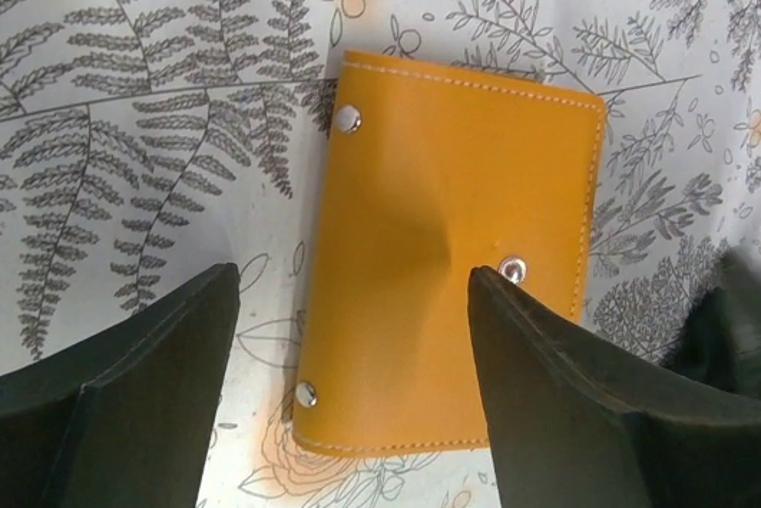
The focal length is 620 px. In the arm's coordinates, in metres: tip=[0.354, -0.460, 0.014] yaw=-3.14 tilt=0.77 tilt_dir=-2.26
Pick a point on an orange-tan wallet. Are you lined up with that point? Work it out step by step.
Orange-tan wallet: at (460, 175)
Where the gripper would land, going straight down: (343, 272)
Error right in the image ≈ 0.031 m
Error up in the image ≈ 0.022 m
Image right, in the arm's axes = (cos(yaw), sin(yaw)) = (cos(-3.14), sin(-3.14)) = (-1.000, -0.002)
Image up, in the arm's axes = (-sin(yaw), cos(yaw)) = (0.002, -1.000)
Move = error right · image right + error up · image up = 0.031 · (-1.000, -0.002) + 0.022 · (0.002, -1.000) = (-0.031, -0.022) m
New position = tip + move = (0.354, -0.460) + (-0.031, -0.022) = (0.323, -0.482) m
Distance to move = √((-0.031)² + (-0.022)²) = 0.038 m
Lined up (within 0.02 m)? 0.038 ≥ 0.02, so no
